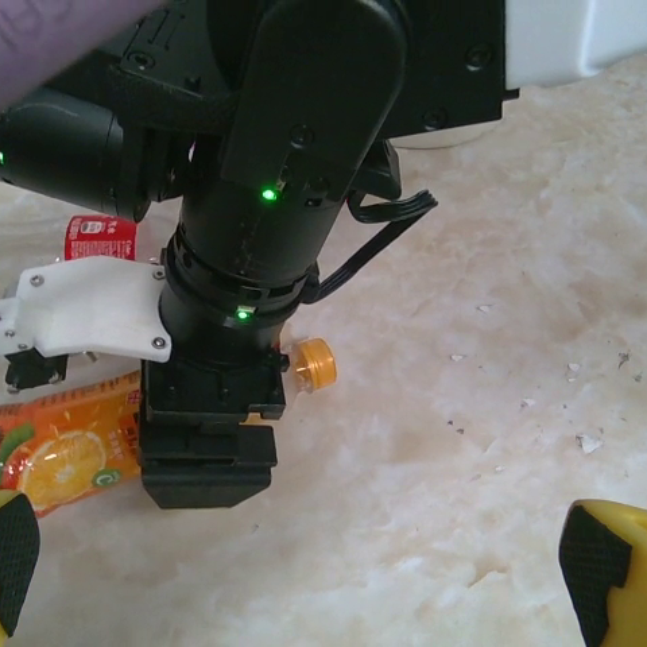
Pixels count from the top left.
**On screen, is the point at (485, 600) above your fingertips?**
Nope

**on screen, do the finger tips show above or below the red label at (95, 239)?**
Below

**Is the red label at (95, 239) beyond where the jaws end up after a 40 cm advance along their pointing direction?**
Nope

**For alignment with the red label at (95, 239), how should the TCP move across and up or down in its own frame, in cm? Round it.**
left by 13, down by 3

